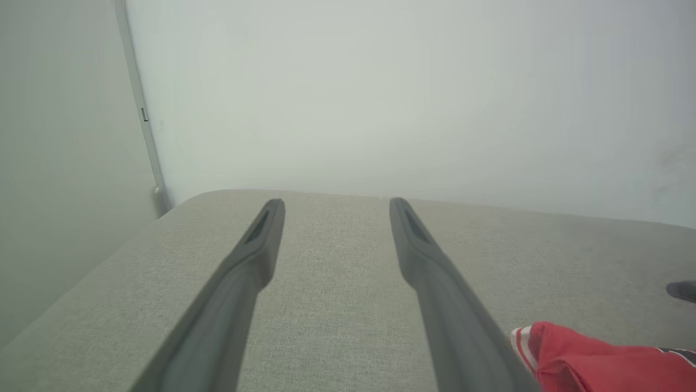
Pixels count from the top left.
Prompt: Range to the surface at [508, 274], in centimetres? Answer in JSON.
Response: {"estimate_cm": 32.6}

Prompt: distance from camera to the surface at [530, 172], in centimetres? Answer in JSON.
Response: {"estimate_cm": 67.7}

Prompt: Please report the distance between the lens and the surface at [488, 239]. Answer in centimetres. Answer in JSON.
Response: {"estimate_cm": 40.0}

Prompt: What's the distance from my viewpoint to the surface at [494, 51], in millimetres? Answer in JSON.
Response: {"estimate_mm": 580}

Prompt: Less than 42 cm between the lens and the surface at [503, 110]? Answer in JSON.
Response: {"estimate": false}

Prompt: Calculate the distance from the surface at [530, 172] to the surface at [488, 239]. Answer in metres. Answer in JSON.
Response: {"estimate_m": 0.397}

